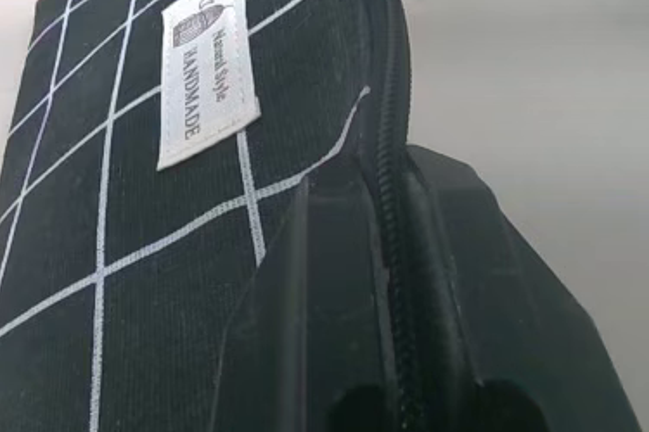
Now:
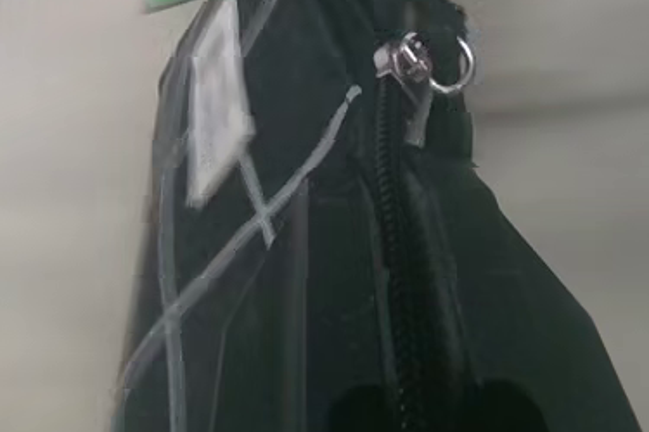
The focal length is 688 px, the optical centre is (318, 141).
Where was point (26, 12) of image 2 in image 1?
out of view
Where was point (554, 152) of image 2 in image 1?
out of view
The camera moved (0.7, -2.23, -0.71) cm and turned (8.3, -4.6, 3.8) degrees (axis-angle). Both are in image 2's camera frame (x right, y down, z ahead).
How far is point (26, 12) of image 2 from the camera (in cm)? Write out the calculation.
Match in image 1: out of view, so can't triangulate
Estimated depth ≈ 46.1 cm
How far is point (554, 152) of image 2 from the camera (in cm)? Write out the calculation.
Match in image 1: out of view, so can't triangulate
Estimated depth ≈ 21.9 cm
